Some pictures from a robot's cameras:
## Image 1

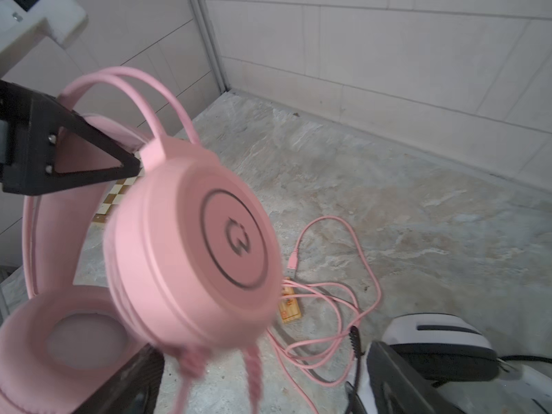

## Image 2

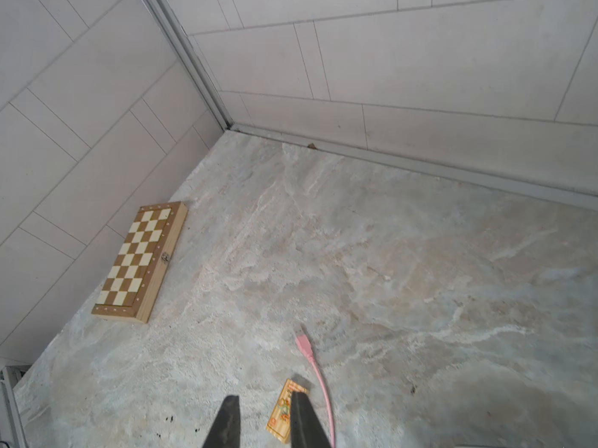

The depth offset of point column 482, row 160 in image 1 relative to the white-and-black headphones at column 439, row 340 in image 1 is 22 centimeters.
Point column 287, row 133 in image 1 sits 57 centimeters from the camera.
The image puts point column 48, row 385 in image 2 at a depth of 47 centimeters.
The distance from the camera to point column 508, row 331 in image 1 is 30 centimeters.
